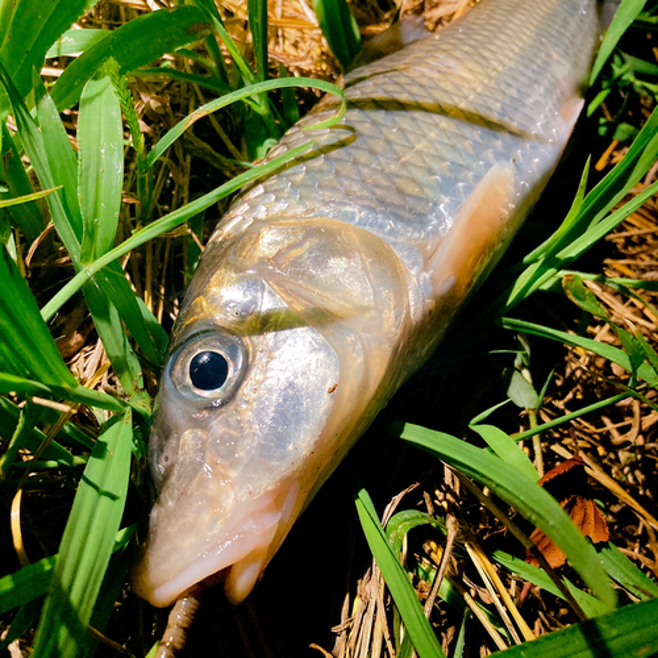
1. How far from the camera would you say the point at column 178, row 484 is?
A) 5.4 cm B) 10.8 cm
B
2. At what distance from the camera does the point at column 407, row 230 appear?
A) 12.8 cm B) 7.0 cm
A
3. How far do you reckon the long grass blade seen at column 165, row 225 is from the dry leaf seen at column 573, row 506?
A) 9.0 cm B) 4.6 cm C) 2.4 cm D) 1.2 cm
A
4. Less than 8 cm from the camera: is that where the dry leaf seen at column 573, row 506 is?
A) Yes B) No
B
